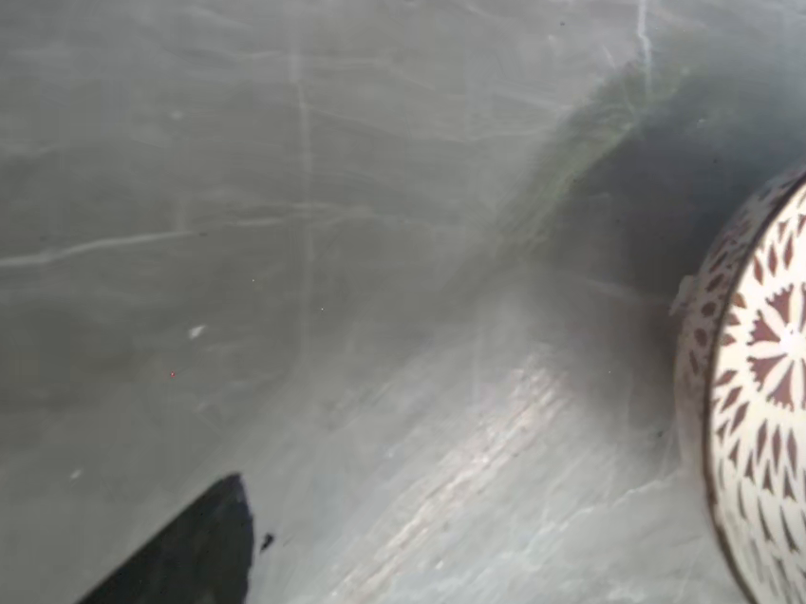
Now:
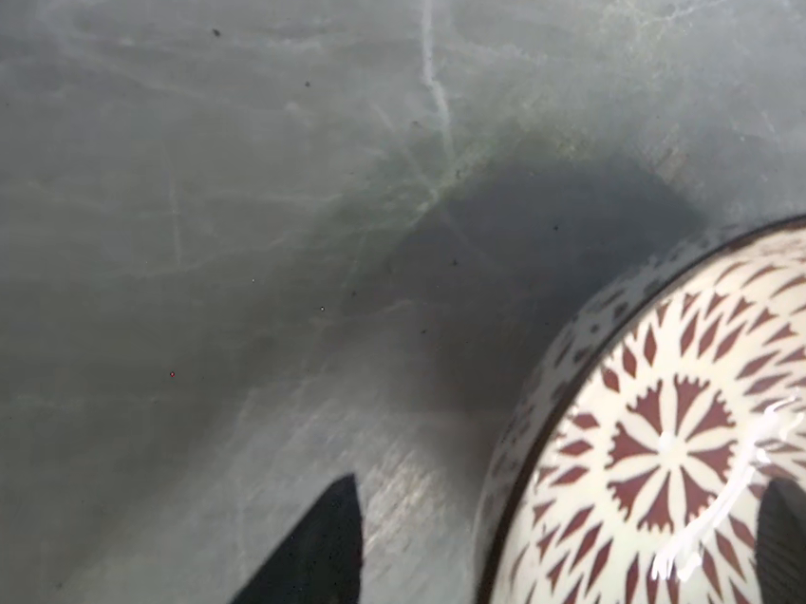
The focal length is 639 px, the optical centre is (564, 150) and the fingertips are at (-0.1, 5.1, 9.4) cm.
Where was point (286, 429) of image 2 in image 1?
[519, 273]
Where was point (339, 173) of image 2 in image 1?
[575, 90]
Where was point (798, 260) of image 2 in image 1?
out of view
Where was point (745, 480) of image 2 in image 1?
out of view
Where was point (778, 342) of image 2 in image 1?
out of view
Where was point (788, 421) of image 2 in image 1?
out of view
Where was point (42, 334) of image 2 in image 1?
[378, 166]
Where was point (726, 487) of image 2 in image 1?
out of view
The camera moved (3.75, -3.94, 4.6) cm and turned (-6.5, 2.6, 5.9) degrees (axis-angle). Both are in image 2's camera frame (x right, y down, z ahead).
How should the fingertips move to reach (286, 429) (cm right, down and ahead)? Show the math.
Match in image 1: (519, 273)
Lens distortion: small
Corrected for the turn = (519, 273) rotated by (6.5, -2.6, -5.9) degrees = (500, 205)
Parallax in y = 205 - 429 = -224 px
Pixels from centre = 205 - 150 = 55 px
Depth = (focal length * move down - pixels from centre * move ahead) / parallax = (639 * (-3.94) - 55 * 4.6) / (-224) = (-2517.66 - 253) / (-224) = -2770.66 / (-224) = 12.4 cm
Right of the camera: about -5.4 cm
Down from the camera: about 5.1 cm
Offset = (right, down, depth) - fingertips = (-5.4, 5.1, 12.4) - (-0.1, 5.1, 9.4) = (-5.3, 0.0, 3.0) cm
Between the fingers? no
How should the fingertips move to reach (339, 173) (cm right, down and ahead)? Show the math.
Match in image 1: (575, 90)
Lens distortion: small
Corrected for the turn = (575, 90) rotated by (6.5, -2.6, -5.9) degrees = (536, 17)
Parallax in x = 536 - 339 = 197 px
Pixels from centre = 536 - 564 = -28 px
Depth = (focal length * move right - pixels from centre * move ahead) / parallax = (639 * 3.75 - (-28) * 4.6) / 197 = (2396.25 - (-128.8)) / 197 = 2525.05 / 197 = 12.8 cm
Right of the camera = (x - centre x) * depth / focal length = (339 - 564) * 12.8 / 639 = -4.5 cm
Down from the camera = (y - centre y) * depth / focal length = (173 - 150) * 12.8 / 639 = 0.5 cm
Offset = (right, down, depth) - fingertips = (-4.5, 0.5, 12.8) - (-0.1, 5.1, 9.4) = (-4.4, -4.6, 3.4) cm
Between the fingers? no
